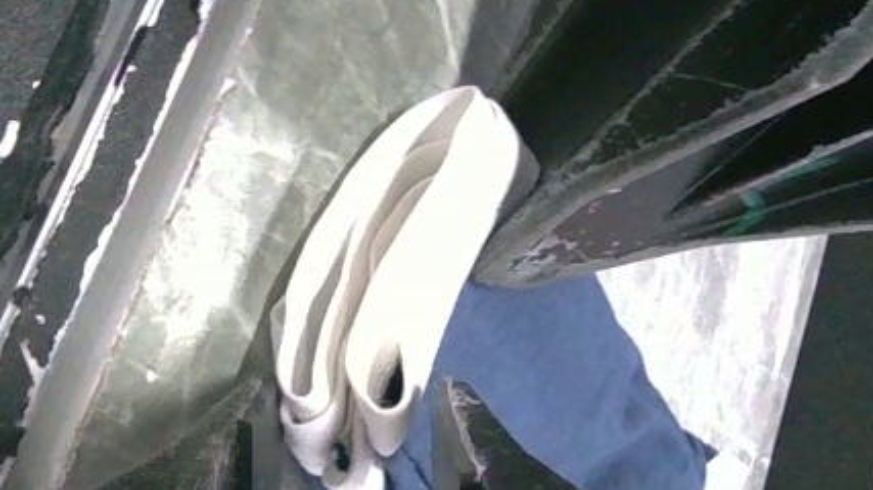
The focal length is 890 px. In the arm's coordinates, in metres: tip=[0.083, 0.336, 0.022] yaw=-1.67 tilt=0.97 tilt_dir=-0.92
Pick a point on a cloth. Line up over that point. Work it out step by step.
Cloth: at (540, 352)
Going straight down, the gripper lands at: (358, 403)
Gap right in the picture ≈ 0.065 m
Gap up in the picture ≈ -0.010 m (measured parallel to the ground, though from here the point appears above the landing spot)
Picture right, in the arm's axes = (cos(yaw), sin(yaw)) = (cos(-1.67), sin(-1.67)) = (-0.099, -0.995)
Picture up, in the arm's axes = (-sin(yaw), cos(yaw)) = (0.995, -0.099)
Move = gap right · picture right + gap up · picture up = 0.065 · (-0.099, -0.995) + (-0.010) · (0.995, -0.099) = (-0.016, -0.064) m
Target = tip + move = (0.083, 0.336) + (-0.016, -0.064) = (0.067, 0.272) m
Length of the move = √((-0.016)² + (-0.064)²) = 0.066 m
Lined up already (within 0.02 m)? 0.066 ≥ 0.02, so no
